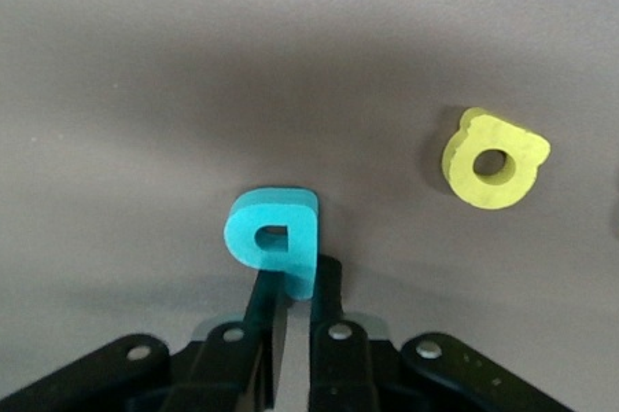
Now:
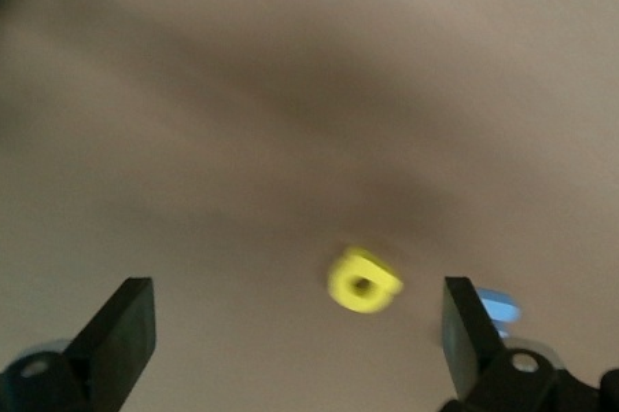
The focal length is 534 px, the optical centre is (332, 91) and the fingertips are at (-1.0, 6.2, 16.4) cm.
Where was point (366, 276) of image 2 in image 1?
[498, 146]
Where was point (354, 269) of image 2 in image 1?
[480, 139]
